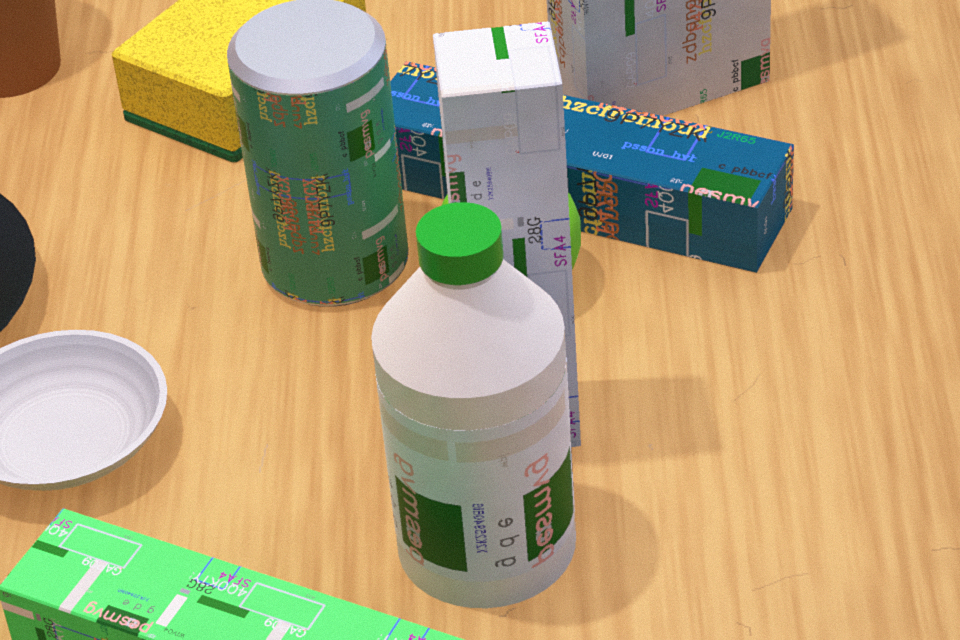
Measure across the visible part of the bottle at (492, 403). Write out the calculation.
Real span ≈ 6.8 cm
Edges: (380, 411), (568, 399)
Span in pixels = √((568 - 380)² + (411 - 399)²) = 188 px
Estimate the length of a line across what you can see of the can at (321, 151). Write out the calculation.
Real span ≈ 6.5 cm
Edges: (244, 164), (396, 140)
Span in pixels = √((396 - 244)² + (164 - 140)²) = 154 px
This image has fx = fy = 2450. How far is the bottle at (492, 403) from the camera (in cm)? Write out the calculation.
Distance from the camera = focal length × real span / span in pixels = 2450 × 6.8 / 188 = 88.6 cm
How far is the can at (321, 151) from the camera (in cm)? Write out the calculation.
Distance from the camera = focal length × real span / span in pixels = 2450 × 6.5 / 154 = 103.4 cm
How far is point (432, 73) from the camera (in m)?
1.131
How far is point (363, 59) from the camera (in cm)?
99.8
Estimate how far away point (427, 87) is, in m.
1.123
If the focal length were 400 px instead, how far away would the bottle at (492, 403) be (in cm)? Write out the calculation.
Distance from the camera = focal length × real span / span in pixels = 400 × 6.8 / 188 = 14.5 cm
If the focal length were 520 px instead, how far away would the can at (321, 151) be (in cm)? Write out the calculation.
Distance from the camera = focal length × real span / span in pixels = 520 × 6.5 / 154 = 21.9 cm
